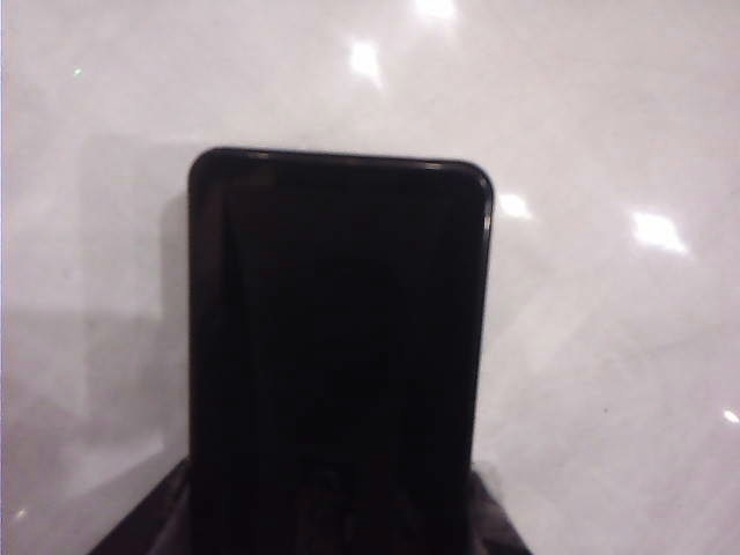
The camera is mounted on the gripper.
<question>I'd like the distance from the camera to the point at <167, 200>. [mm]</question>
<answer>107 mm, roughly.</answer>
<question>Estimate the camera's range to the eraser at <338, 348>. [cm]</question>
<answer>8.6 cm or so.</answer>
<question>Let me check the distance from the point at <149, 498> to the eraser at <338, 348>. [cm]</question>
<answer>That's roughly 3.7 cm.</answer>
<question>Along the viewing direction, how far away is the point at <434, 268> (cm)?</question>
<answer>About 8.5 cm from the camera.</answer>
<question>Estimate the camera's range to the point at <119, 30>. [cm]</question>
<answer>Maybe 10.0 cm.</answer>
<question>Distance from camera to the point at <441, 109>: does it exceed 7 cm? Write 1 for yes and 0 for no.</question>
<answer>1</answer>
